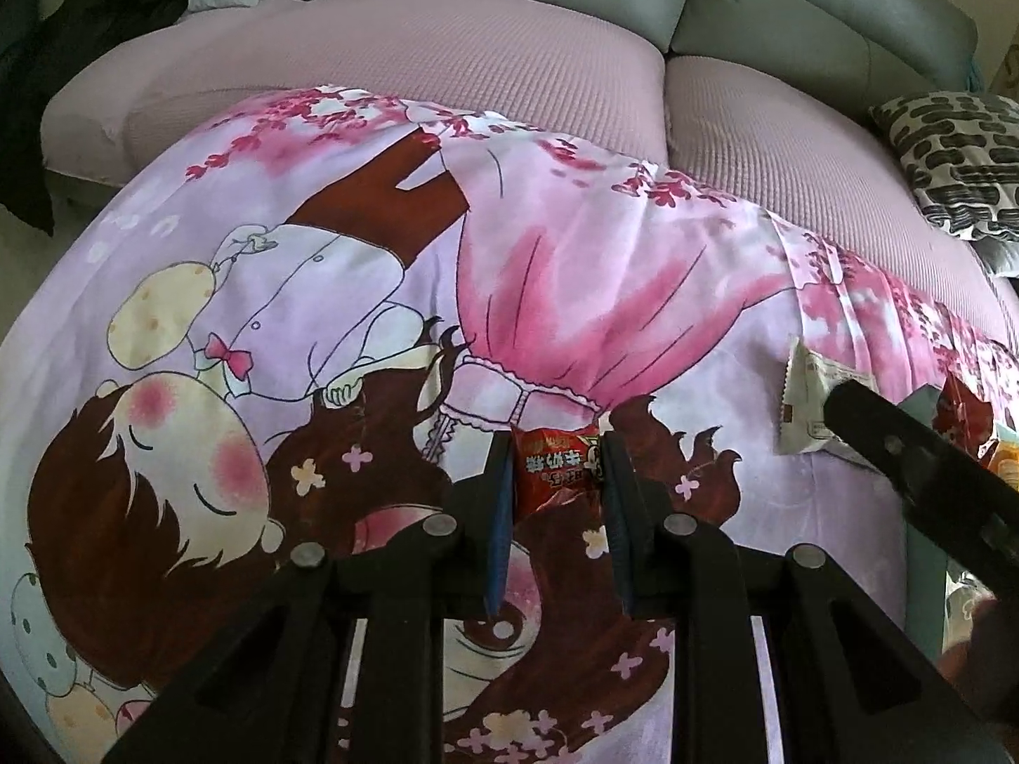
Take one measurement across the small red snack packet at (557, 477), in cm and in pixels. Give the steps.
Actual size ≈ 1.9 cm
Edge pixels: (556, 429), (558, 504)
Size in the image = sqrt((558 - 556)^2 + (504 - 429)^2) = 75 px
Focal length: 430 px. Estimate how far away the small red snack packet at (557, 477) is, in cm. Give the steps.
Distance = focal length * actual size / size in the image = 430 * 1.9 / 75 = 10.9 cm
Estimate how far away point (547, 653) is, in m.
0.116
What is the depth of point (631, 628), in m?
0.125
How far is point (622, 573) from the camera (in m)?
0.072
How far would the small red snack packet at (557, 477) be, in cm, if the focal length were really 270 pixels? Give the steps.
Distance = focal length * actual size / size in the image = 270 * 1.9 / 75 = 6.8 cm
